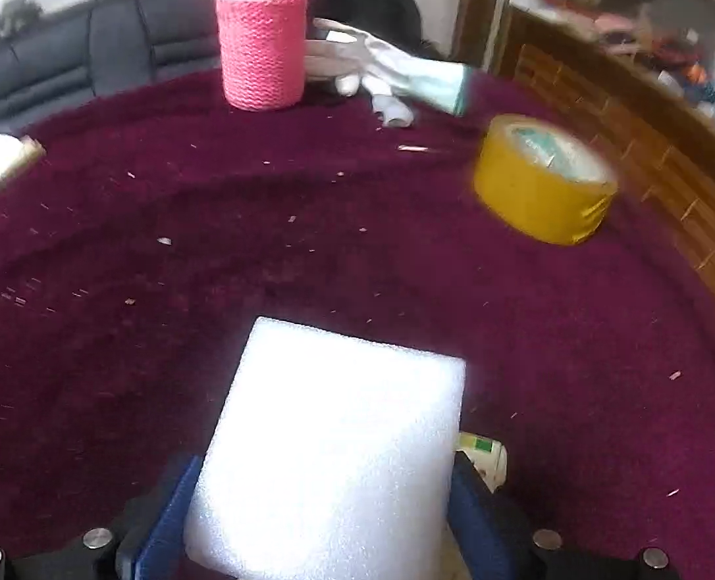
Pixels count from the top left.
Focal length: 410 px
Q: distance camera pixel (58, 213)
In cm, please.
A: Approx. 24.9 cm
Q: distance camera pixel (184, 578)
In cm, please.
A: Approx. 11.9 cm
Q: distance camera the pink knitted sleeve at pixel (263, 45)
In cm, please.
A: Approx. 30.6 cm
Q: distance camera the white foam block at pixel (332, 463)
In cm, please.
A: Approx. 10.3 cm
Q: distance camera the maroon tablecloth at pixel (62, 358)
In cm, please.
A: Approx. 17.4 cm
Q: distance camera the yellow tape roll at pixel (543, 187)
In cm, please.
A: Approx. 25.4 cm
